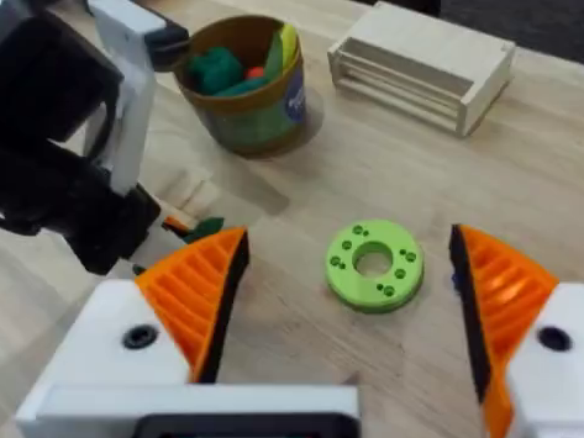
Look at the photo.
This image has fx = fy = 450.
I'd like the distance from the camera to the bucket. In cm, please. It may not be in the frame, in which case answer "n/a".
Answer: About 47.1 cm
Work out how far pixel x=14, y=16 is from pixel x=345, y=157. In cm, please.
Answer: About 33.1 cm
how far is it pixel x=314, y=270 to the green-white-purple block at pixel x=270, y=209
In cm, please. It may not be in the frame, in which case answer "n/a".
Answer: n/a
